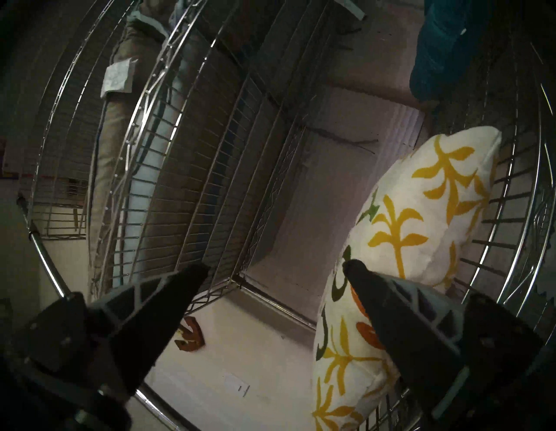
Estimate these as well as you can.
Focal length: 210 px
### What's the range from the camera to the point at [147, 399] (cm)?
21.0

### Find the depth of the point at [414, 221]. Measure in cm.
15.4

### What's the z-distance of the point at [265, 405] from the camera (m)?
0.690

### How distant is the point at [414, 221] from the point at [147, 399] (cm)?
35.3

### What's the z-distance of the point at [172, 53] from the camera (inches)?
8.1

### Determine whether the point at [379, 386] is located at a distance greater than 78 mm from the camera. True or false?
True

